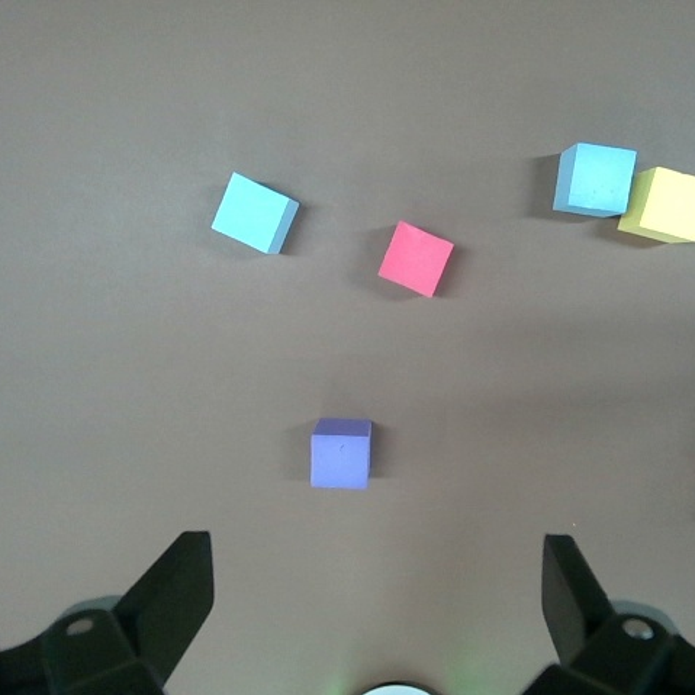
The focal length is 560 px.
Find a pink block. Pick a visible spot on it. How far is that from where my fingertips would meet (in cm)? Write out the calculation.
Where the fingertips would meet: pixel (377, 567), depth ≈ 16.4 cm
Pink block: pixel (415, 257), depth ≈ 56.2 cm
Ahead = object depth - fingertip depth = 56.2 - 16.4 = 39.8 cm
Right of the fingertips ≈ 1.4 cm
Down from the fingertips ≈ -15.9 cm
Distance = √(ahead² + right² + down²) = √(39.8² + 1.4² + (-15.9)²) = 42.9 cm
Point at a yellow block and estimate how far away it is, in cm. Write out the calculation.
Position in the image: (666, 206)
Opposite edges: (657, 238), (675, 171)
Size in pixels = √((675 - 657)² + (238 - 171)²) = 69 px
True size ≈ 6.6 cm
Depth = focal length · true size / size in pixels = 560 · 6.6 / 69 = 53.6 cm
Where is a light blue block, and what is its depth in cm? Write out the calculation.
Position in the image: (254, 216)
Opposite edges: (242, 242), (267, 187)
Size in pixels = √((267 - 242)² + (242 - 187)²) = 60 px
True size ≈ 6.0 cm
Depth = focal length · true size / size in pixels = 560 · 6.0 / 60 = 56.0 cm
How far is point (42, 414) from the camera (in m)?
0.644
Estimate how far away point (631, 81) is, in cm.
59.6
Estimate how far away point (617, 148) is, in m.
0.551
